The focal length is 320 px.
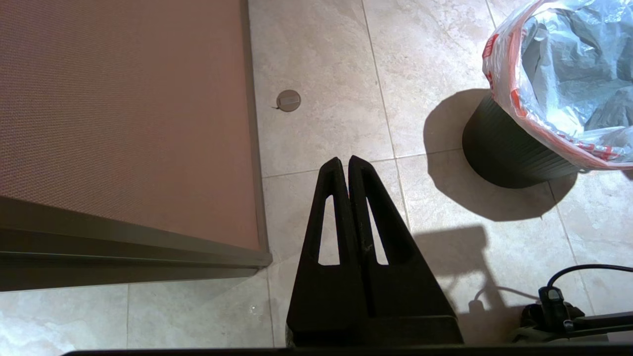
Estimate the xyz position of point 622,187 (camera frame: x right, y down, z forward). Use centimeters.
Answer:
(63.7, 0.9, 65.5)

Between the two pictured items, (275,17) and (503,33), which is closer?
(503,33)

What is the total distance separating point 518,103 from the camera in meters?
0.422

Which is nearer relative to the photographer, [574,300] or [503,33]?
[503,33]

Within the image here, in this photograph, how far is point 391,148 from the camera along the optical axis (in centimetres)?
72.9

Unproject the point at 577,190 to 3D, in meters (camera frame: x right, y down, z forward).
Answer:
(0.551, 0.016, 0.662)

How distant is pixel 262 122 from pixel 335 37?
30.0 cm

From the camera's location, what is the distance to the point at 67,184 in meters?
0.181

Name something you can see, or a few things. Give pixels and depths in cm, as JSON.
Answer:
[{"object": "bin", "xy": [504, 153], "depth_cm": 59.3}]

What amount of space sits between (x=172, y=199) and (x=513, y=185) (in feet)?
2.130

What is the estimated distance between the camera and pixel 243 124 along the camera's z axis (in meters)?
0.633

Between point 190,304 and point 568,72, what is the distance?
2.633 feet

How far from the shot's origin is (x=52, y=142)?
176mm

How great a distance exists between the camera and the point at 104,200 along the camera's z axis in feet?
0.683

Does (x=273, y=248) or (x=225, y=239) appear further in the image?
(x=273, y=248)

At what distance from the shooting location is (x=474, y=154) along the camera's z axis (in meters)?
0.676

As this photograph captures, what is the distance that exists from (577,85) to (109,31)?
666 mm

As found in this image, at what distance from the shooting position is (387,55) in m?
0.806
